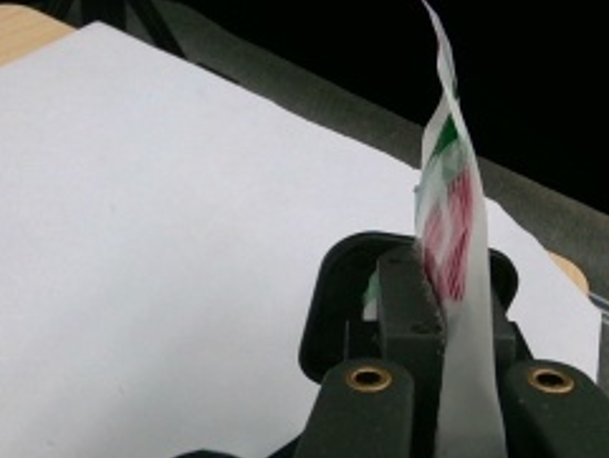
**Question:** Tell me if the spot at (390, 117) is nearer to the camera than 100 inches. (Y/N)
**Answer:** Y

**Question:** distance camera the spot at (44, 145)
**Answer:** 16.3 inches

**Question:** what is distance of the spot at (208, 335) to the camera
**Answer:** 13.0 inches

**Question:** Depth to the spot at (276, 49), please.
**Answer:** 62.4 inches

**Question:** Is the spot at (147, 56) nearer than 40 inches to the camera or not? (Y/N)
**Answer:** Y

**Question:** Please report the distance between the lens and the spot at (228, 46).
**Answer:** 67.5 inches

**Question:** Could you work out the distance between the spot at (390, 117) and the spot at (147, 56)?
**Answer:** 46.3 inches

